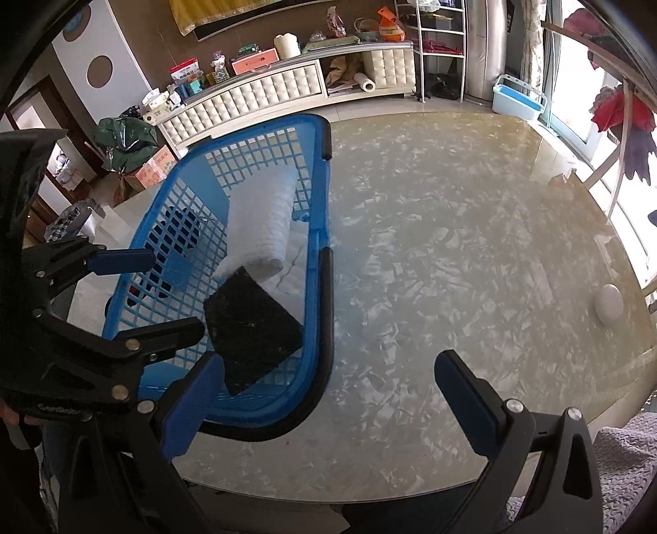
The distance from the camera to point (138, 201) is 53.2 cm.
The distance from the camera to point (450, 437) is 18.2 cm.
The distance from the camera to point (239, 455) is 20.9 cm.
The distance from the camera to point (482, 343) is 21.5 cm.
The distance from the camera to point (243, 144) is 25.6 cm.
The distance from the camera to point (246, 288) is 21.5 cm.
